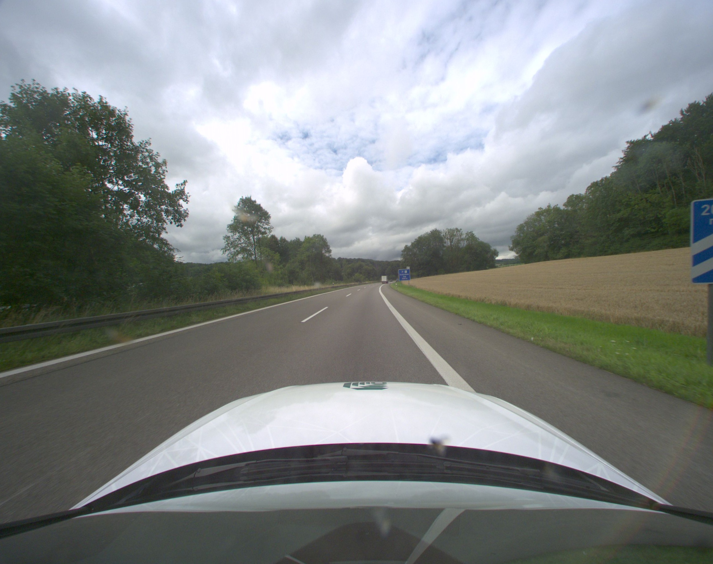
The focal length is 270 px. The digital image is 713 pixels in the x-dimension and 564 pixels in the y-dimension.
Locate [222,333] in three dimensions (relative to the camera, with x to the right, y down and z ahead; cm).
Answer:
(-434, 162, 831)

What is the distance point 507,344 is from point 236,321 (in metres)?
9.67

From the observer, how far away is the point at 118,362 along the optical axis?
5377 millimetres

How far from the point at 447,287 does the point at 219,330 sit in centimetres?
4023

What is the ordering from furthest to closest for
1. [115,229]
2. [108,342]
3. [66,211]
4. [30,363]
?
[115,229] → [66,211] → [108,342] → [30,363]

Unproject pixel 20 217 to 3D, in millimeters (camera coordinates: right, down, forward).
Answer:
(-9213, -1671, 7213)

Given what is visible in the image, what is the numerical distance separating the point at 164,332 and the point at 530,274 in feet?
165

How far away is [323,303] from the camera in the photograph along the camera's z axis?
19024 millimetres

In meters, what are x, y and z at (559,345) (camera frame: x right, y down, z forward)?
(4.31, 1.39, 5.80)

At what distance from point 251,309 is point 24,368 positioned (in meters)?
10.5

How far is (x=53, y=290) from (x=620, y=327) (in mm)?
18785

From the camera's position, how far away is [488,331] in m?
7.90

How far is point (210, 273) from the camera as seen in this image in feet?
64.0

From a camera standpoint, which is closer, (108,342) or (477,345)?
(477,345)

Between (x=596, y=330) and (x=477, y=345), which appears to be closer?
(x=477, y=345)

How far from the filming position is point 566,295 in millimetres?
18823

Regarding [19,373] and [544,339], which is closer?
[19,373]

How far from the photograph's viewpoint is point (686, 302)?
11418 mm

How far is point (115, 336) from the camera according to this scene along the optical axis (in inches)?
291

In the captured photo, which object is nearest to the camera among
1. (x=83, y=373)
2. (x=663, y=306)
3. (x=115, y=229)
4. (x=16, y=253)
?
(x=83, y=373)

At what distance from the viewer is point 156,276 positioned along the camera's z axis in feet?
50.5

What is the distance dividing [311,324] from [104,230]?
8.06 metres

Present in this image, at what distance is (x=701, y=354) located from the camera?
18.0 feet
